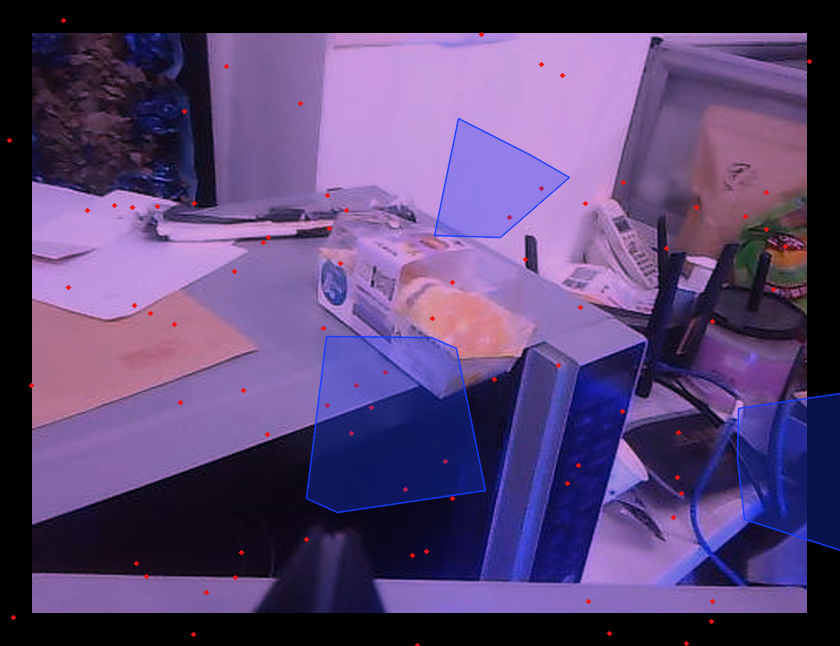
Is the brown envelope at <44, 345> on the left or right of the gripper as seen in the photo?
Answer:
left
